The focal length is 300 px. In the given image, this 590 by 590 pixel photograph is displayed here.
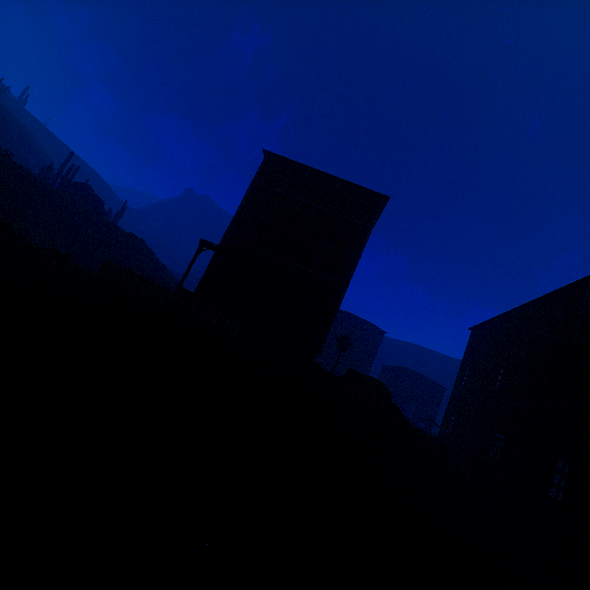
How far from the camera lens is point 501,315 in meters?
21.1

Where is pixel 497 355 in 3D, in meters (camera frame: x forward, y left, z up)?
(19.72, -13.53, -4.04)

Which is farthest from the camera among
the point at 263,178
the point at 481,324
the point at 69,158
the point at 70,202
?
the point at 69,158

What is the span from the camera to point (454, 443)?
827 inches

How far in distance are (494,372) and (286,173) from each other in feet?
60.8

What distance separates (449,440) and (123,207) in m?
50.8

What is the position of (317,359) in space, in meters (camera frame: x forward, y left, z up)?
(42.94, -3.29, -9.46)

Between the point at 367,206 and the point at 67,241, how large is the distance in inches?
963

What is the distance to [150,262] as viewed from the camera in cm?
3294

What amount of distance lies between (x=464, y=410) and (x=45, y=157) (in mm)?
72260

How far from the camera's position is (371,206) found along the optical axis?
59.3ft

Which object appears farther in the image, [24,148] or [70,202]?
[24,148]

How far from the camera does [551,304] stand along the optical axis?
15.7m

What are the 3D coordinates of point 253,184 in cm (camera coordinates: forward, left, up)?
(1858, 258, 694)

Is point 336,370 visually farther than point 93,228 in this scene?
Yes

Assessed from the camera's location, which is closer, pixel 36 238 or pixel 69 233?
pixel 36 238

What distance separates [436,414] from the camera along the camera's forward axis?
4431cm

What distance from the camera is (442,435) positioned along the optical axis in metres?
23.7

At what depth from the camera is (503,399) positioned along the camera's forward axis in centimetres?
1675

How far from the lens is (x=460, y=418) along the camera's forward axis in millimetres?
21609

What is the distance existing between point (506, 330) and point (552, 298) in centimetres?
456

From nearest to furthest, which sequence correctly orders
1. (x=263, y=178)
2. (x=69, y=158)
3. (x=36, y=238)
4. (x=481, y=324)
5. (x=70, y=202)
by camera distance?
1. (x=263, y=178)
2. (x=36, y=238)
3. (x=481, y=324)
4. (x=70, y=202)
5. (x=69, y=158)

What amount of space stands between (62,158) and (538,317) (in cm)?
9913
